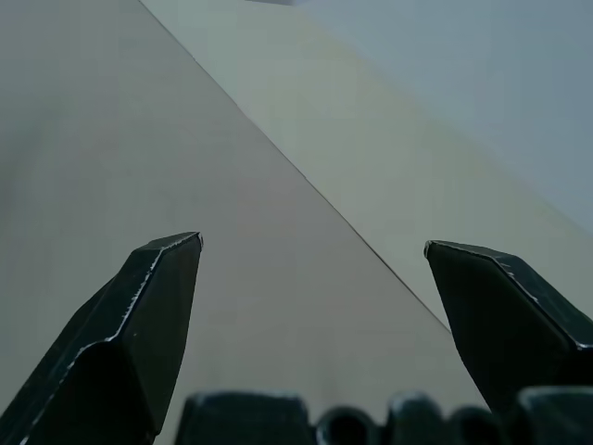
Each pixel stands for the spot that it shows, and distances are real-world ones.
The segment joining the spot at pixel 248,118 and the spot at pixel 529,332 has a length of 0.418 meters.
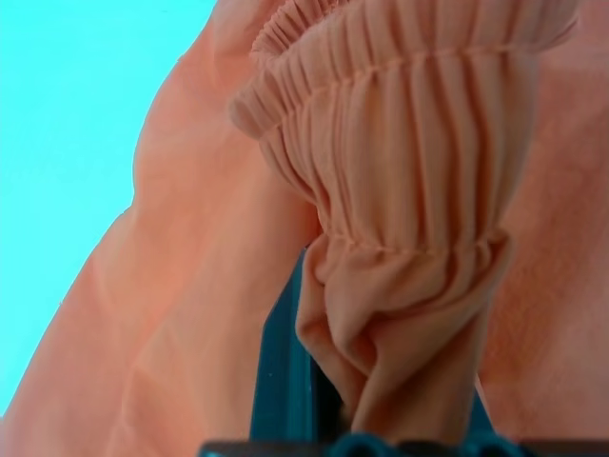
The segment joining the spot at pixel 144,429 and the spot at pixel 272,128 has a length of 0.106 meters.
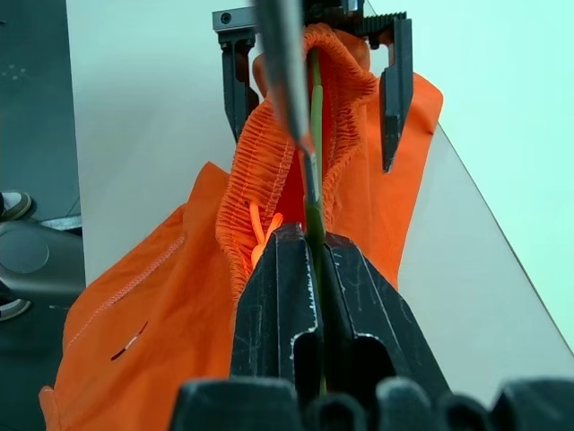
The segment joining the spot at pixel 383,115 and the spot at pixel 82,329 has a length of 0.245 meters.
